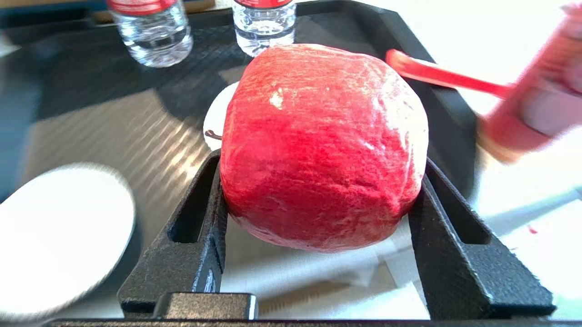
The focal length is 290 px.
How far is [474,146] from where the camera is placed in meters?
0.243

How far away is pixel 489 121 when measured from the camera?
24.6cm

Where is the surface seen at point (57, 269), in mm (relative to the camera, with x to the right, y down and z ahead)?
(-158, 72, 196)

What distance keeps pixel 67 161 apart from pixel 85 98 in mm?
73

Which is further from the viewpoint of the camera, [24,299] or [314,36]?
[314,36]

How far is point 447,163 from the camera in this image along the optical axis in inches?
10.31

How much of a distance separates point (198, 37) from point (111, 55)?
97 millimetres

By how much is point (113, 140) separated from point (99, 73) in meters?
0.095

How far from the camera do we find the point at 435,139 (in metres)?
0.271

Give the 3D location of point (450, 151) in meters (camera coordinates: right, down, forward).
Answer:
(0.142, -0.011, 0.258)

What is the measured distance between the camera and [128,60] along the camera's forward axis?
31.8 centimetres

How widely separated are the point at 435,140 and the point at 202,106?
0.226 meters

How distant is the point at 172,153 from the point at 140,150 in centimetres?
2.8

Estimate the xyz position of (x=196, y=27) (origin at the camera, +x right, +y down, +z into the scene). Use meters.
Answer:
(-0.112, -0.163, 0.346)

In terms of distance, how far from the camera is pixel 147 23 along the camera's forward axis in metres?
0.272

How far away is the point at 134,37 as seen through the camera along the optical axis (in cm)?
28.3

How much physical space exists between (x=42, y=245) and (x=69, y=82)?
17.7 centimetres

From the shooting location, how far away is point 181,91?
0.297 m

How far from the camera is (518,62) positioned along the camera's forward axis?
343 mm

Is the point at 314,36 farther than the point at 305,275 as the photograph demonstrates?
Yes

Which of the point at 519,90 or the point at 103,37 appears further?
the point at 103,37
